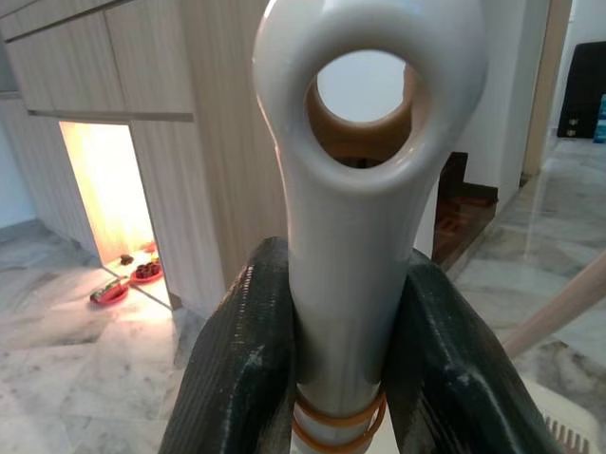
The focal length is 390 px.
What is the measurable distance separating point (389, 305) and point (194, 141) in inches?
39.20

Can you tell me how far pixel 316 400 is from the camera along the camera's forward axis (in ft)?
0.261

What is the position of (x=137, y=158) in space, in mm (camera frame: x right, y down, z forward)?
(-523, -218, 1221)

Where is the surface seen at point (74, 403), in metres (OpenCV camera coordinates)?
(-0.623, 0.481, 1.057)

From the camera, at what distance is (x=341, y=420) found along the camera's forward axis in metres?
0.084

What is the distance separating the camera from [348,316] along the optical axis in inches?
2.61

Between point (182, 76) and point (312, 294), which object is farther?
point (182, 76)

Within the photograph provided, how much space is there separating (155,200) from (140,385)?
1.810 feet

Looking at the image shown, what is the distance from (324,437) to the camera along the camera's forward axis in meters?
0.087

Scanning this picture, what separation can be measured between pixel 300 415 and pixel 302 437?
1.2 centimetres

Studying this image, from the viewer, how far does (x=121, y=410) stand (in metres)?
1.024

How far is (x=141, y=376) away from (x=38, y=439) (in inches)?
10.30

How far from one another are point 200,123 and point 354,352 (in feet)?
3.171

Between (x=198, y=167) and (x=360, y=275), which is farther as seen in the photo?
(x=198, y=167)

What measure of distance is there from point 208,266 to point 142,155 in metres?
0.400

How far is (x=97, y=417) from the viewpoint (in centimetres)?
101.0

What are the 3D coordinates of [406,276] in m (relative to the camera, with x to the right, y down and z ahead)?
(0.019, 0.009, 0.071)

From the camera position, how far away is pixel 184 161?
1.050m

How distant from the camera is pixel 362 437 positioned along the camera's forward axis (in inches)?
3.76

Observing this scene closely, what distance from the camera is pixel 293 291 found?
0.069 meters

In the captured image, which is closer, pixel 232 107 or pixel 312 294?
pixel 312 294
